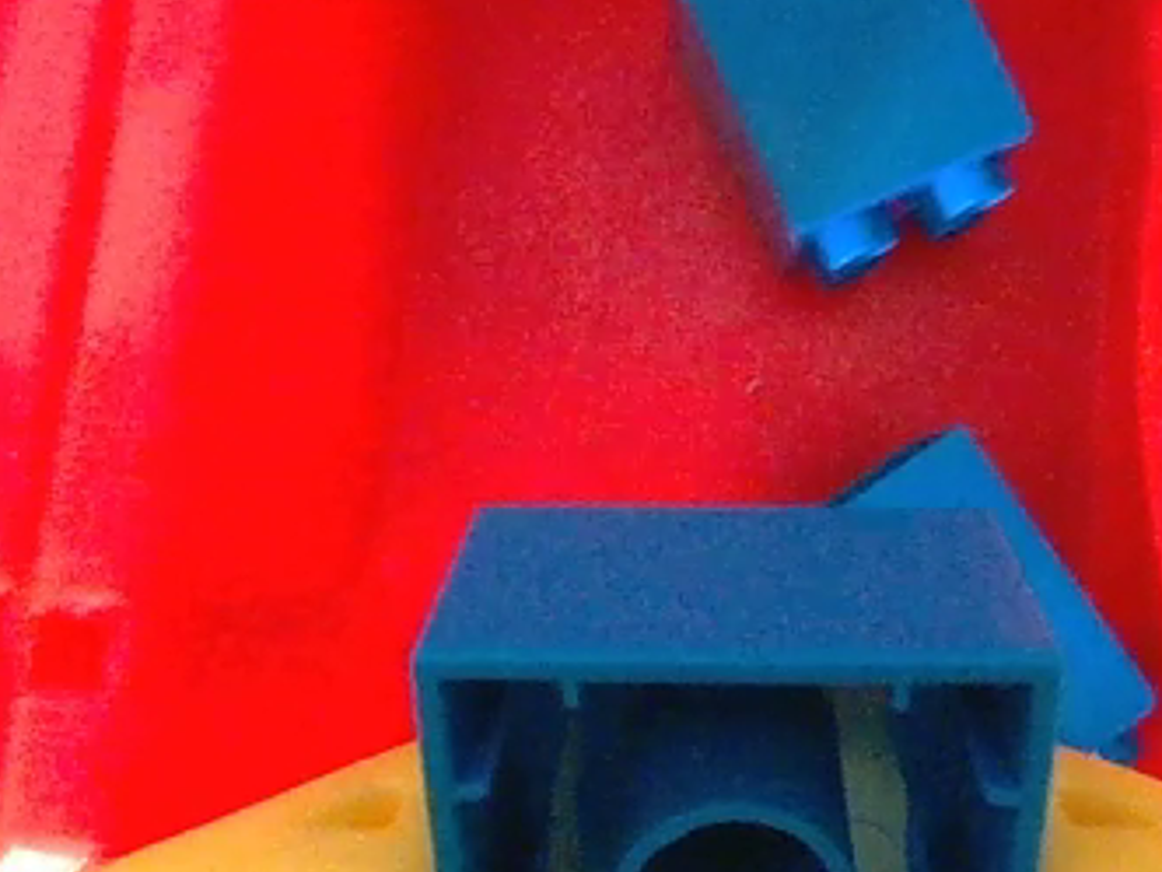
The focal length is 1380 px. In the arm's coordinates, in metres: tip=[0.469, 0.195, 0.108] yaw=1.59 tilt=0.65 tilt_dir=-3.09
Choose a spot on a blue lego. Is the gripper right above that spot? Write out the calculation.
Blue lego: pixel (736, 789)
Going straight down, the gripper lands at: (699, 819)
Error right in the image ≈ 0.002 m
Error up in the image ≈ 0.005 m
Image right, in the arm's axes = (cos(yaw), sin(yaw)) = (cos(1.59), sin(1.59)) = (-0.019, 1.000)
Image up, in the arm's axes = (-sin(yaw), cos(yaw)) = (-1.000, -0.019)
Move = error right × image right + error up × image up = 0.002 × (-0.019, 1.000) + 0.005 × (-1.000, -0.019) = (-0.005, 0.002) m
New position = tip + move = (0.469, 0.195) + (-0.005, 0.002) = (0.464, 0.197) m
Length of the move = √((-0.005)² + 0.002²) = 0.005 m
Lined up (within 0.02 m)? 0.005 < 0.02, so yes
